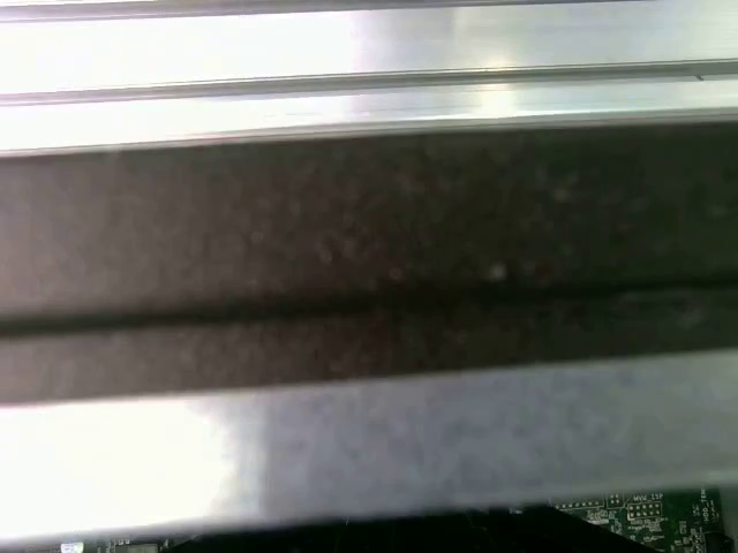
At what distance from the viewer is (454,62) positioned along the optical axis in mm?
203

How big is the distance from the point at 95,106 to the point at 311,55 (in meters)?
0.096

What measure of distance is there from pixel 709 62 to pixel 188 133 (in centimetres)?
23.9

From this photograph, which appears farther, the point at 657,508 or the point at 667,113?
the point at 667,113

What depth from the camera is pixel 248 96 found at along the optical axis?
19.9cm

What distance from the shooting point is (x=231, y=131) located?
0.651 ft

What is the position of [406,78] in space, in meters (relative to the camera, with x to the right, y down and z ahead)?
(0.017, -0.091, 0.203)

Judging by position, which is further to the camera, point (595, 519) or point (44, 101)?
point (44, 101)

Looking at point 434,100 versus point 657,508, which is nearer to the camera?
point 657,508

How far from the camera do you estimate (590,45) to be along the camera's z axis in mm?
206

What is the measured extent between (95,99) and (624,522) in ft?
0.898

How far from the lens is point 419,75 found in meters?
0.203

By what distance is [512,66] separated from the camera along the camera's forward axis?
0.671 feet

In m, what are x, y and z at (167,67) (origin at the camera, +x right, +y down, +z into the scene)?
(-0.088, -0.093, 0.196)

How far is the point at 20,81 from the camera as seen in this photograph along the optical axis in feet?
0.631

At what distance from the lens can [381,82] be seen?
0.202m

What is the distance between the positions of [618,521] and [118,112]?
0.857 ft

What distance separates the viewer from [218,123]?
7.78 inches

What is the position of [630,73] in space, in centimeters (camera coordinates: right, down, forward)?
(12.0, -9.6, 20.7)

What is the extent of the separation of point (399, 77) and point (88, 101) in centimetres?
13.6

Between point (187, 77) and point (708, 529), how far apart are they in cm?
27.7
